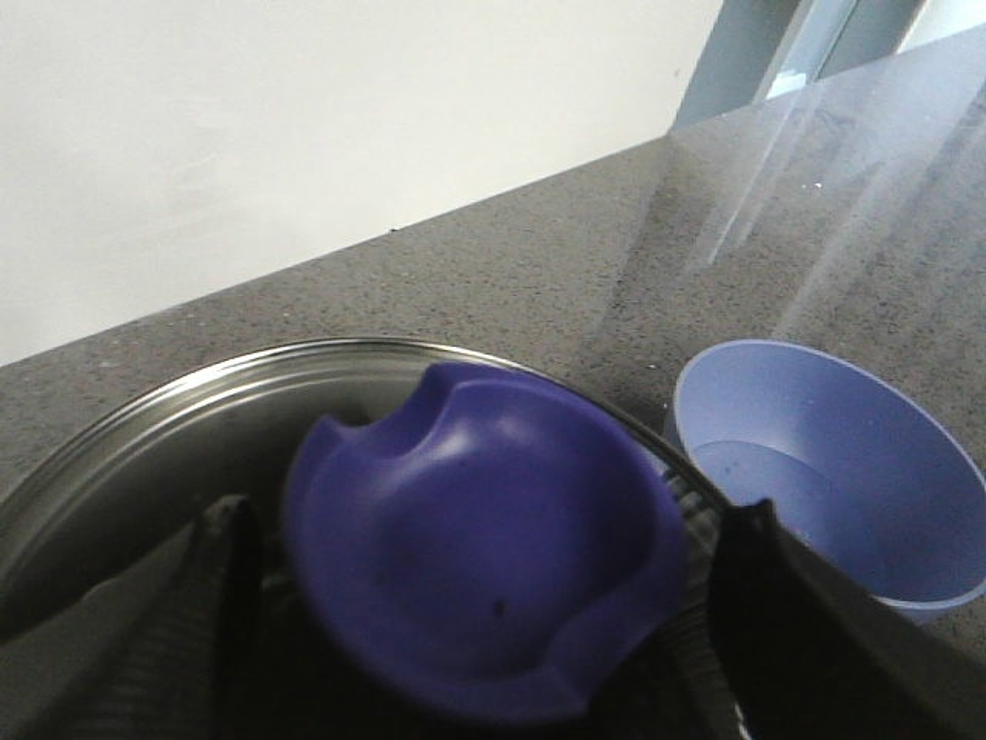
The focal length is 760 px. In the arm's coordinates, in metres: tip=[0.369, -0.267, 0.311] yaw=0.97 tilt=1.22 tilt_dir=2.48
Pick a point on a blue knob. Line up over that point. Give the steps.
Blue knob: at (486, 540)
Spot straight below the gripper: (490, 557)
Offset right in the image ≈ 0.000 m
Offset up in the image ≈ 0.004 m
Image right, in the arm's axes = (cos(yaw), sin(yaw)) = (cos(0.97), sin(0.97)) = (0.565, 0.825)
Image up, in the arm's axes = (-sin(yaw), cos(yaw)) = (-0.825, 0.565)
Move = offset right × image right + offset up × image up = 0.000 × (0.565, 0.825) + 0.004 × (-0.825, 0.565) = (-0.003, 0.002) m
Goal = tip + move = (0.369, -0.267) + (-0.003, 0.002) = (0.366, -0.265) m
Distance to move = √((-0.003)² + 0.002²) = 0.004 m
Lined up before the move (within 0.02 m)? 0.004 < 0.02, so yes
